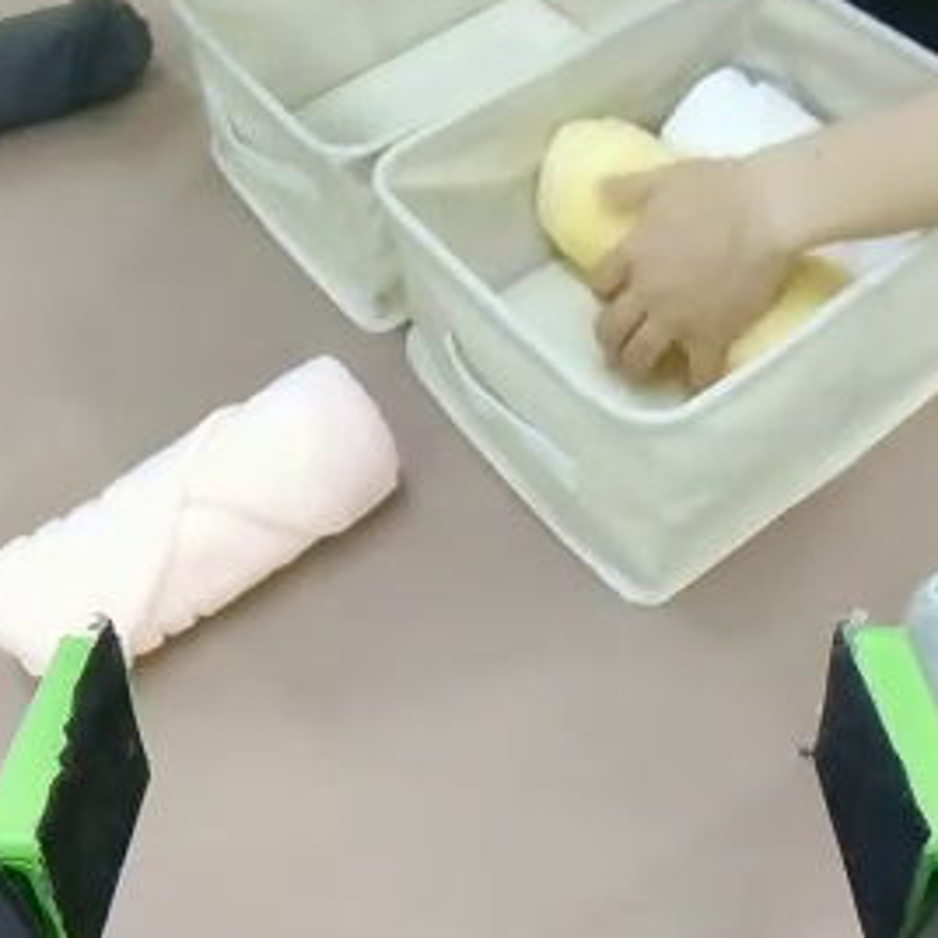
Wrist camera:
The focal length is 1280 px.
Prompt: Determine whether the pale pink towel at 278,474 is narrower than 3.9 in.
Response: Yes

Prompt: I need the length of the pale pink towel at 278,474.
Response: 8.5 in

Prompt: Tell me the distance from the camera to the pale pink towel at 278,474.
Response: 23.7 in

